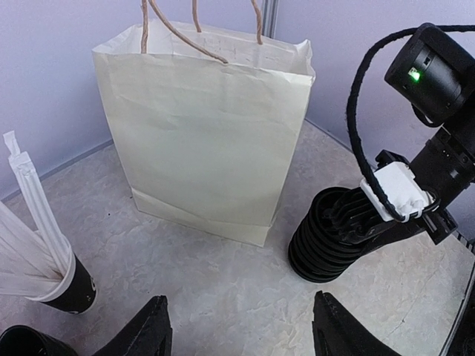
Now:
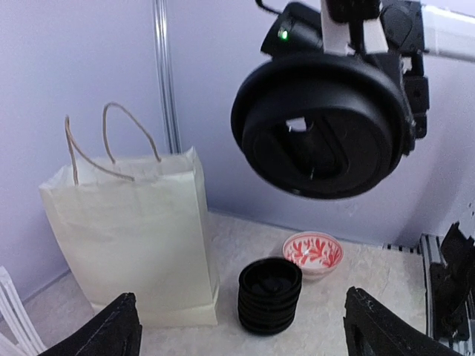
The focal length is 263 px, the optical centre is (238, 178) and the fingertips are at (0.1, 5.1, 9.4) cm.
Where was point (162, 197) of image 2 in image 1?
[258, 96]
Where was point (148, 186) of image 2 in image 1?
[243, 76]
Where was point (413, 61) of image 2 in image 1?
out of view
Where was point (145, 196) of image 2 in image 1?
[235, 88]
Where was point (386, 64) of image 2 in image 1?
out of view
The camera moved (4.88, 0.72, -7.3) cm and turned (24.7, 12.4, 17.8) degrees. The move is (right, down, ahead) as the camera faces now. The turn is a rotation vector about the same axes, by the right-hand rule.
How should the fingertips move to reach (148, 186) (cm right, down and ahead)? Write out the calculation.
In image 1: (243, 76)
Lens distortion: too large to triangulate
Depth ≈ 27.8 cm
Right of the camera ≈ -9.9 cm
Down from the camera ≈ 0.9 cm
Offset = (right, down, depth) - fingertips = (-9.9, 0.9, 27.8) - (0.1, 5.1, 9.4) = (-10.0, -4.2, 18.4) cm
If I closed now, would that point be between the fingertips? no
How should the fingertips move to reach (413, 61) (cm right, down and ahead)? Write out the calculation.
In image 1: out of view, so can't triangulate
Depth ≈ 15.4 cm
Right of the camera ≈ 13.3 cm
Down from the camera ≈ -8.8 cm
Offset = (right, down, depth) - fingertips = (13.3, -8.8, 15.4) - (0.1, 5.1, 9.4) = (13.2, -13.9, 6.0) cm
If I closed now, would that point be between the fingertips? no
